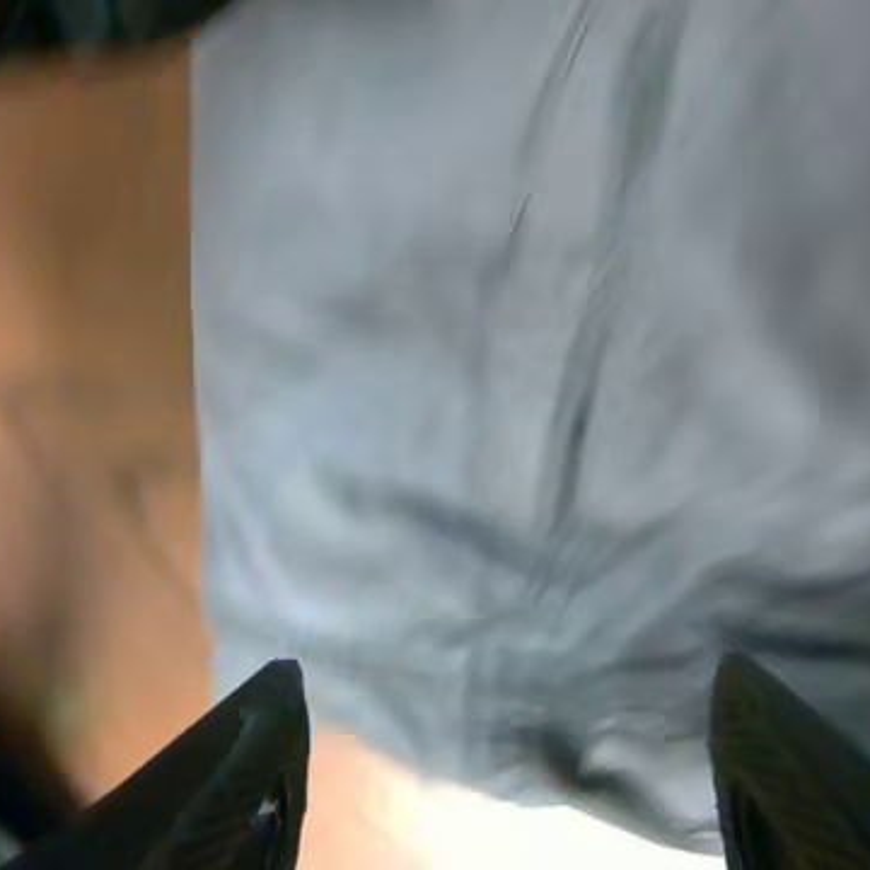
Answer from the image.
<question>Depth reading at the wrinkled grey fabric at (646,254)? Answer in a sentence.</question>
<answer>That's 0.240 m.</answer>
<question>Up or down, and how much, to bring the fingers in line with the wrinkled grey fabric at (646,254) in the wrist camera picture? Tell me briefly.</question>
<answer>A correction of 0.021 m up.</answer>
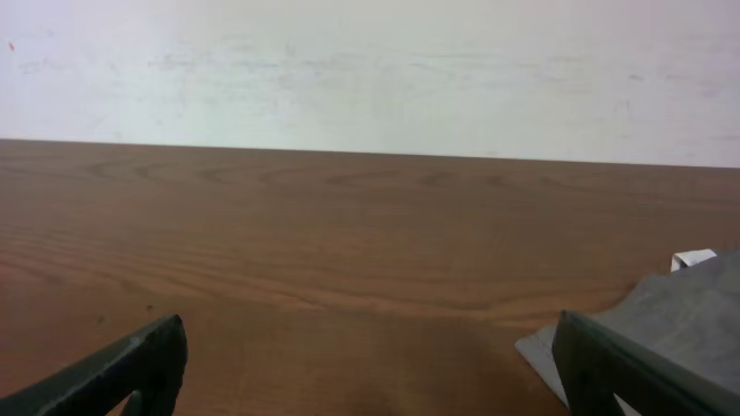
<question>Depth reading at the grey cloth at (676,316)? Answer in a sentence.</question>
<answer>That's 0.307 m.</answer>
